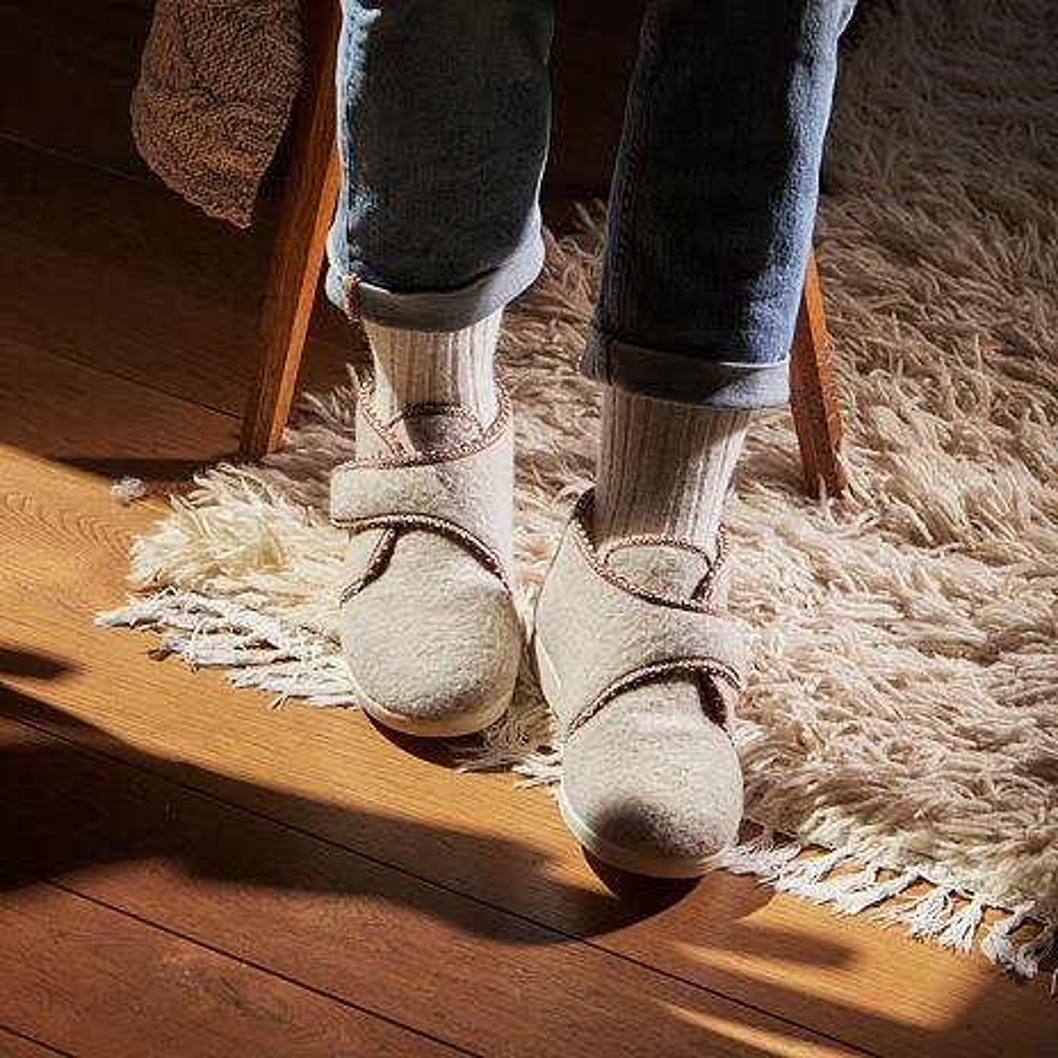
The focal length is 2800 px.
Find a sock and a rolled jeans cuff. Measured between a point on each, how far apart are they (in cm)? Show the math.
Sock: pixel (664, 468), depth ≈ 168.8 cm
Rolled jeans cuff: pixel (438, 299), depth ≈ 170.7 cm
Offset in the image plane ≈ 17.2 cm
Depth offset = 170.7 - 168.8 = 1.9 cm
Straight-line distance = √(offset in the image plane² + depth offset²) = √(17.2² + 1.9²) = 17.3 cm
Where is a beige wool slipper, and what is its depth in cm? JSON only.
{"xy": [644, 696], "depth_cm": 167.2}
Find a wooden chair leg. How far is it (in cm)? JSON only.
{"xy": [815, 393], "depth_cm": 192.4}
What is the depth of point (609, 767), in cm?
164.7
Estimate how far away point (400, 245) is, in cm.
169.0
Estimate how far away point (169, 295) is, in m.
2.130
